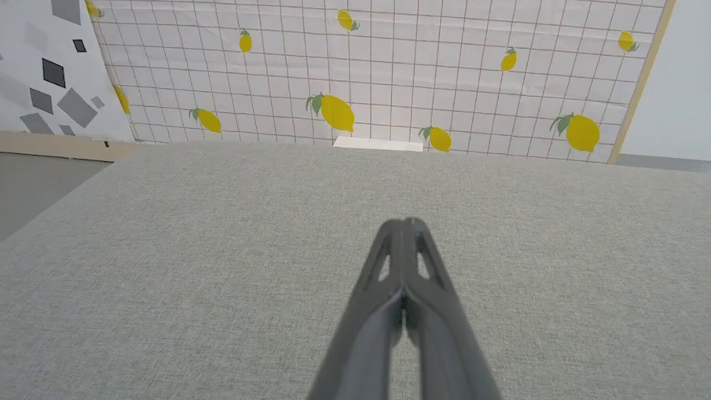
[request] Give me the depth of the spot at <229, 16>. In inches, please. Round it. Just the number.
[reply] 34
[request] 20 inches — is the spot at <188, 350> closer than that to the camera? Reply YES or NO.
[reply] YES.
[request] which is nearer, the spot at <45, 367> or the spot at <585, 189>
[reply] spot at <45, 367>
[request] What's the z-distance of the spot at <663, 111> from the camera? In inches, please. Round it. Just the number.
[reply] 37
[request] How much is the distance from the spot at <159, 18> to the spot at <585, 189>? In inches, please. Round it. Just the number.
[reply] 37
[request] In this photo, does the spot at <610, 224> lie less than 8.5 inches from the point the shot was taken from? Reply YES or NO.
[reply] NO.
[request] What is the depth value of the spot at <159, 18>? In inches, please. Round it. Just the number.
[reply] 35
